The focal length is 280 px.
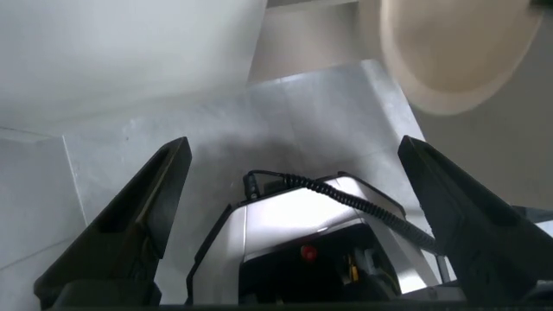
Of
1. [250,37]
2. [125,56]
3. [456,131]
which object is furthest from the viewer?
[456,131]

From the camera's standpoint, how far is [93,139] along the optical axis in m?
0.681

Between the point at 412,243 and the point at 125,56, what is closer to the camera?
the point at 125,56

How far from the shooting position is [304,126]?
78.4 cm

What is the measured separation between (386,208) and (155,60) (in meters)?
0.475

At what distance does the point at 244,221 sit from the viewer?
498 millimetres

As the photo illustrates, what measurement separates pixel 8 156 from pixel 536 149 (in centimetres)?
91.5

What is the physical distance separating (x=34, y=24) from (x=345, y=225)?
50.7cm

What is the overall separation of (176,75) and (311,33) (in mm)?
419

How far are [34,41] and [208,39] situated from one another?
13.8 cm

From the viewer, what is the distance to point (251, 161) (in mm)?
751

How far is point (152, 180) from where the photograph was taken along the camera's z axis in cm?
15.0

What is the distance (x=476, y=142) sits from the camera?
58.2 cm

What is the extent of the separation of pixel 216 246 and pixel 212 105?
1.266ft

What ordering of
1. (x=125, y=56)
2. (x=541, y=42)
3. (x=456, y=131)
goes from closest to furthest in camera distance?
(x=125, y=56), (x=541, y=42), (x=456, y=131)

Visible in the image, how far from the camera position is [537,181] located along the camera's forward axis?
50.1cm

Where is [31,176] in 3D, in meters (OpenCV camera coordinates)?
(-0.470, 0.034, 0.536)

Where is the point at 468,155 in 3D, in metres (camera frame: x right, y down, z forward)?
(0.427, -0.007, 0.615)

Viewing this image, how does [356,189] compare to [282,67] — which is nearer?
[356,189]

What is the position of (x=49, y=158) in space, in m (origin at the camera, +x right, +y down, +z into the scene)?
(-0.490, -0.002, 0.604)

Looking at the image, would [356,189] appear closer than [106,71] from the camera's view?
No

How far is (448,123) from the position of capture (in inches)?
24.87

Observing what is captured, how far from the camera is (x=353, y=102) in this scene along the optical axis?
0.814 m
